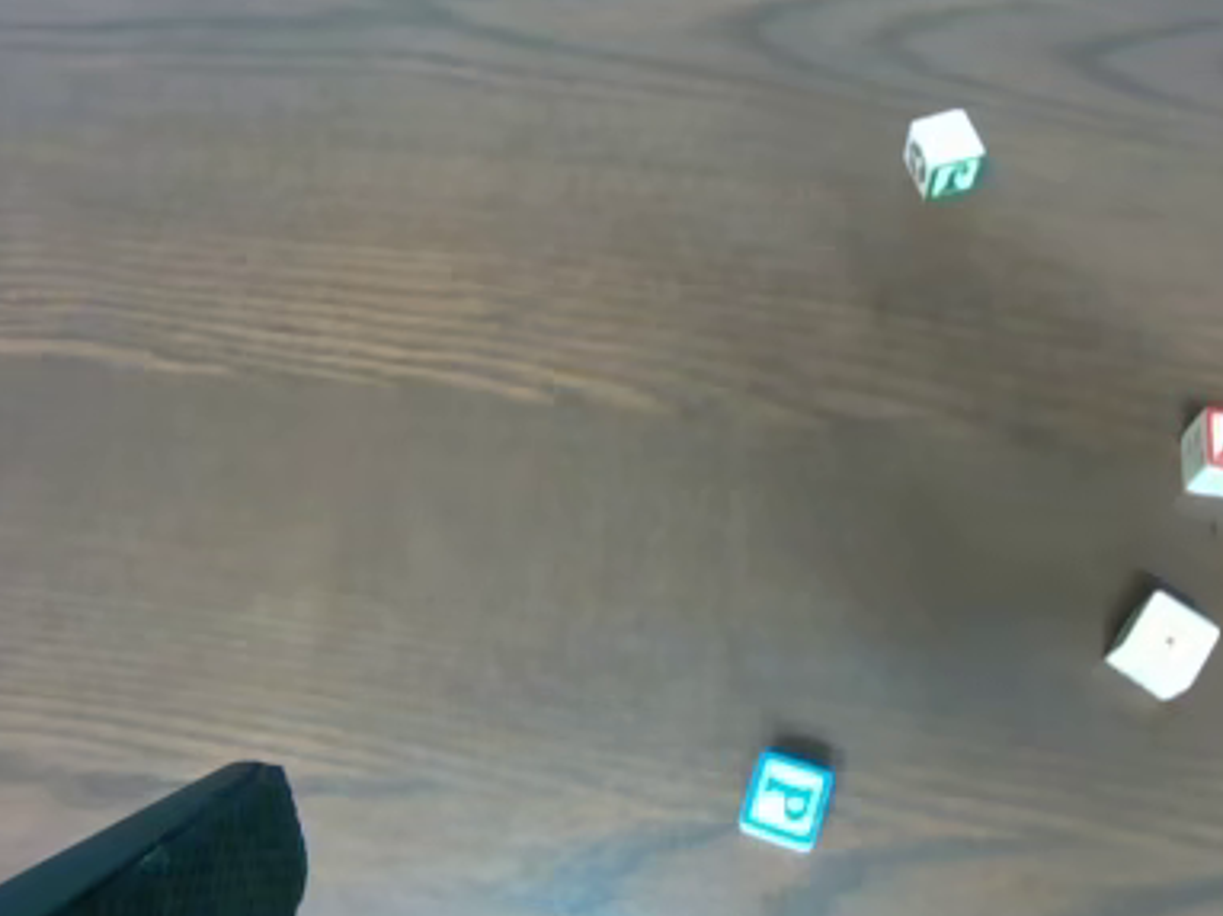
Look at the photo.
Operator: With the camera turned upside down around its lens axis, which side of the white block at <1160, 654> would the cube at <946, 152> be on, right or left?
a. left
b. right
Robot: b. right
Operator: Could the gripper sweep through the whole left half of the photo and hit the white block at <1160, 654>?
a. no
b. yes
Robot: a. no
